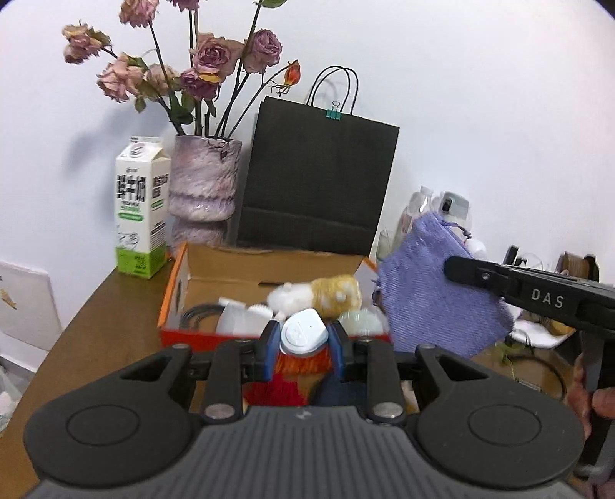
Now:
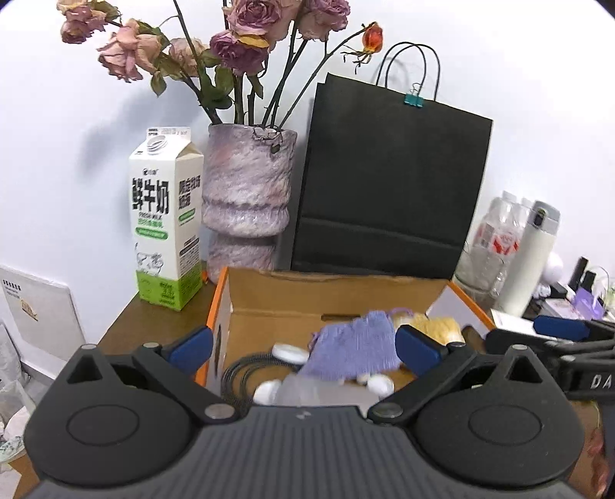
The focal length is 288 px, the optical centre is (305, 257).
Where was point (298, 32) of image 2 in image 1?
[242, 67]
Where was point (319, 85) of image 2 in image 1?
[262, 103]
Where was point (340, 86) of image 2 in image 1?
[275, 106]
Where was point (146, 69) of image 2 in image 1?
[132, 93]
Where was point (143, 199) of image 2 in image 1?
[125, 190]
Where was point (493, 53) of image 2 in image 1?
[417, 69]
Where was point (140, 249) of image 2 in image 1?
[120, 230]
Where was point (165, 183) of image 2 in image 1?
[143, 179]
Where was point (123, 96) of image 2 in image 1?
[107, 108]
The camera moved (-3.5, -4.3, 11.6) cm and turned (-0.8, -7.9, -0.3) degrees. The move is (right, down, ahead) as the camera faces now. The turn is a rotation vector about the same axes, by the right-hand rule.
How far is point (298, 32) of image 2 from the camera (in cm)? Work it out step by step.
Match in image 1: (242, 67)
Lens distortion: too large to triangulate
Estimated depth ≈ 24.3 cm
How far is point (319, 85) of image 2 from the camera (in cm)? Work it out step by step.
Match in image 1: (262, 103)
Lens distortion: too large to triangulate
Estimated depth ≈ 32.6 cm
